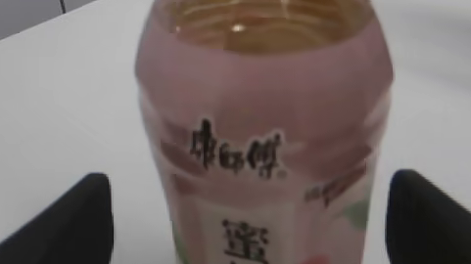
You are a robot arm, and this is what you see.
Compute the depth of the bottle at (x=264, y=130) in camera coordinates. 9.5 cm
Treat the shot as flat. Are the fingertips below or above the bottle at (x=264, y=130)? below
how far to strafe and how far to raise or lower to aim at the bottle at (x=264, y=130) 0.3 cm right; 2.9 cm up
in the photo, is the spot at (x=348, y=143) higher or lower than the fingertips higher
